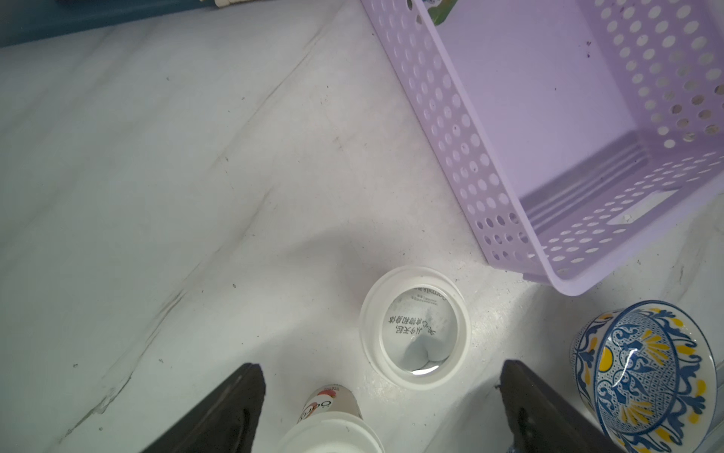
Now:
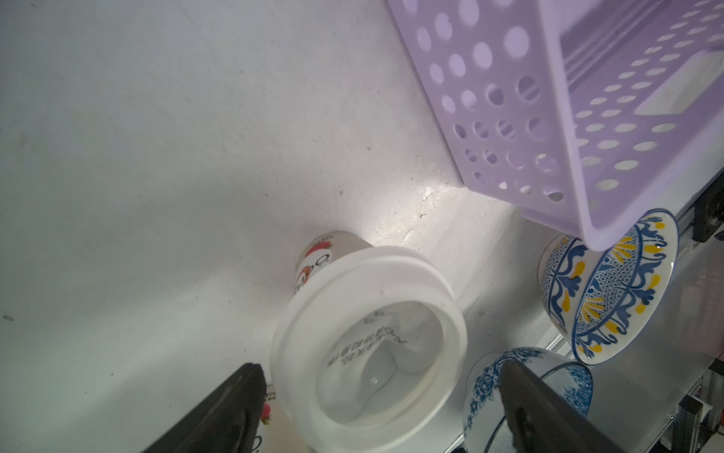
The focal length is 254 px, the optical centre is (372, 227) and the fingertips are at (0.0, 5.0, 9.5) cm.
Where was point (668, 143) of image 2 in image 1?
[619, 238]
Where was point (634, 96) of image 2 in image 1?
[609, 215]
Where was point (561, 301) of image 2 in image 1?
[584, 375]
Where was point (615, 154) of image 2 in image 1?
[588, 245]
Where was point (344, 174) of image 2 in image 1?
[407, 243]
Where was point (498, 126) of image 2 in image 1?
[497, 219]
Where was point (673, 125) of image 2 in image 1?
[627, 229]
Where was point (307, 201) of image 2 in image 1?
[383, 255]
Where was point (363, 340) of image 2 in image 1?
[409, 320]
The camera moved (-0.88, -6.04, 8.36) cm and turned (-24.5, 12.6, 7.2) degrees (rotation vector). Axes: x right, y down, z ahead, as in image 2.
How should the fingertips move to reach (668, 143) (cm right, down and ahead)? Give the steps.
In image 1: (619, 238)
Lens distortion: small
With the camera's turn undone = (619, 238) rotated by (24.5, -12.6, -7.2) degrees = (538, 105)
Disparity in x = 538 - 668 = -130 px
Pixels from centre = 538 - 372 = 166 px
Depth = (focal length × move right - pixels from centre × move ahead) / disparity = (254 × (-0.88) - 166 × 8.36) / (-130) = (-223.52 - 1387.76) / (-130) = -1611.28 / (-130) = 12.4 cm
Right of the camera ≈ 14.5 cm
Down from the camera ≈ -3.9 cm
From the fingertips = (right, down, depth) - fingertips = (14.5, -3.9, 12.4) - (0.0, 5.0, 9.5) = (14.5, -8.9, 2.9) cm
Is that point where the fingertips would close? no
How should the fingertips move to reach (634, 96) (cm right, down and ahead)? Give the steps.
In image 1: (609, 215)
Lens distortion: small
With the camera's turn undone = (609, 215) rotated by (24.5, -12.6, -7.2) degrees = (534, 82)
Disparity in x = 534 - 634 = -100 px
Pixels from centre = 534 - 372 = 162 px
Depth = (focal length × move right - pixels from centre × move ahead) / disparity = (254 × (-0.88) - 162 × 8.36) / (-100) = (-223.52 - 1354.32) / (-100) = -1577.84 / (-100) = 15.8 cm
Right of the camera ≈ 16.3 cm
Down from the camera ≈ -7.6 cm
From the fingertips = (right, down, depth) - fingertips = (16.3, -7.6, 15.8) - (0.0, 5.0, 9.5) = (16.3, -12.6, 6.3) cm
Is that point where the fingertips would close? no
